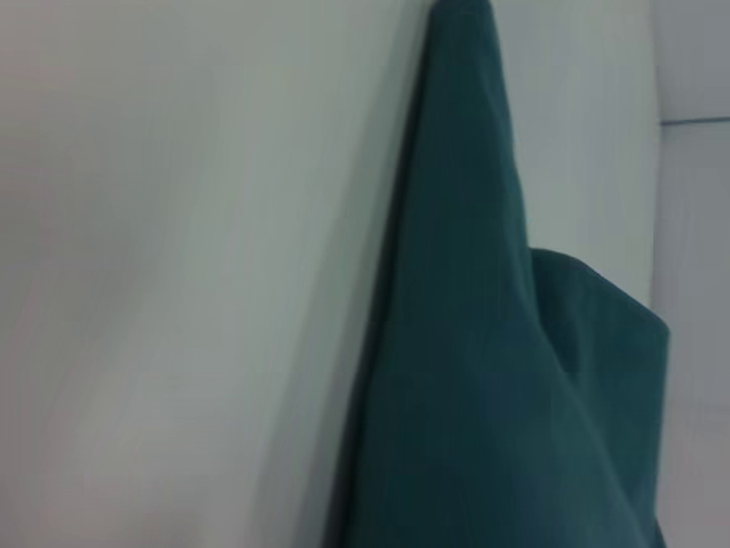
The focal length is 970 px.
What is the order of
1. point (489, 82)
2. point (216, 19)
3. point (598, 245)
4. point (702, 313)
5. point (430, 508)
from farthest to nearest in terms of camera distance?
1. point (702, 313)
2. point (598, 245)
3. point (489, 82)
4. point (430, 508)
5. point (216, 19)

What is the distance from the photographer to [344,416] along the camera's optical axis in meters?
0.252

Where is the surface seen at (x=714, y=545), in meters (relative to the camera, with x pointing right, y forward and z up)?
(0.313, 0.897, -0.244)

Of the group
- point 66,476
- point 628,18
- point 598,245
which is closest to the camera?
point 66,476

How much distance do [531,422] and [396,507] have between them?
40mm

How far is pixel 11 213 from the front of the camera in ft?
0.447

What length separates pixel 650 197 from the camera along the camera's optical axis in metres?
1.072

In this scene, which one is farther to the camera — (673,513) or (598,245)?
(673,513)

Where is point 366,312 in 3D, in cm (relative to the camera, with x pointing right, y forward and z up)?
(0.0, 26.7, -1.1)

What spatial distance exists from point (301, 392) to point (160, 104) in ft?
0.270

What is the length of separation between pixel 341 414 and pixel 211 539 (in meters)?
0.067

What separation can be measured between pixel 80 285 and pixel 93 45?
1.51 inches

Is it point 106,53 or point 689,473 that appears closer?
point 106,53

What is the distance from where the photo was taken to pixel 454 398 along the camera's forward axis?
0.246m

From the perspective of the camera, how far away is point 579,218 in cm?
61.5

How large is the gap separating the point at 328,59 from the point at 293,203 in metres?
0.043

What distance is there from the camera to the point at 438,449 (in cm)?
24.0

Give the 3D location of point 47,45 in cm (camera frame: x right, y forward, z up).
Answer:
(-4.7, 14.4, 3.4)

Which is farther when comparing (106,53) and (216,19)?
(216,19)

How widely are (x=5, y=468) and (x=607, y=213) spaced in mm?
661

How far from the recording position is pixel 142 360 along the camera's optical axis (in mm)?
167

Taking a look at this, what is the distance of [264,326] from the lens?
20.9cm

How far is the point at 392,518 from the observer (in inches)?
9.34
